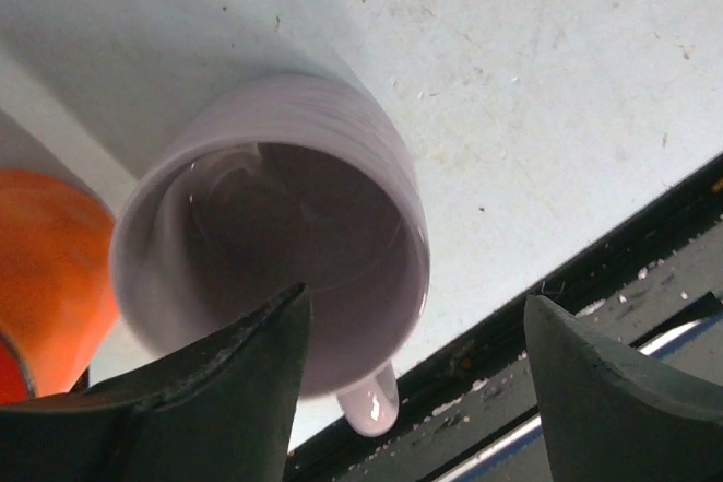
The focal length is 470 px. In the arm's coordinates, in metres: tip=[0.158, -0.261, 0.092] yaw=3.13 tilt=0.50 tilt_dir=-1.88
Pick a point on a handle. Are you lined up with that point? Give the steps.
Handle: pixel (369, 400)
Going straight down, the gripper lands at: (416, 305)
Gap right in the image: about -0.017 m
Gap up in the image: about -0.043 m
Image right, in the arm's axes = (cos(yaw), sin(yaw)) = (cos(3.13), sin(3.13)) = (-1.000, 0.012)
Image up, in the arm's axes = (-sin(yaw), cos(yaw)) = (-0.012, -1.000)
Move = gap right * image right + gap up * image up = -0.017 * (-1.000, 0.012) + (-0.043) * (-0.012, -1.000) = (0.018, 0.043) m
New position = tip + move = (0.158, -0.261) + (0.018, 0.043) = (0.176, -0.218) m
Length of the move = sqrt(0.018^2 + 0.043^2) = 0.047 m
Lined up (within 0.02 m)? 0.047 >= 0.02, so no
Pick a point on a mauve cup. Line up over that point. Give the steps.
Mauve cup: pixel (273, 204)
Going straight down, the gripper lands at: (416, 305)
Gap right in the image: about -0.053 m
Gap up in the image: about 0.011 m
Image right, in the arm's axes = (cos(yaw), sin(yaw)) = (cos(3.13), sin(3.13)) = (-1.000, 0.012)
Image up, in the arm's axes = (-sin(yaw), cos(yaw)) = (-0.012, -1.000)
Move = gap right * image right + gap up * image up = -0.053 * (-1.000, 0.012) + 0.011 * (-0.012, -1.000) = (0.053, -0.012) m
New position = tip + move = (0.158, -0.261) + (0.053, -0.012) = (0.211, -0.273) m
Length of the move = sqrt(0.053^2 + (-0.012)^2) = 0.054 m
Lined up to begin with (within 0.02 m)? 0.054 >= 0.02, so no
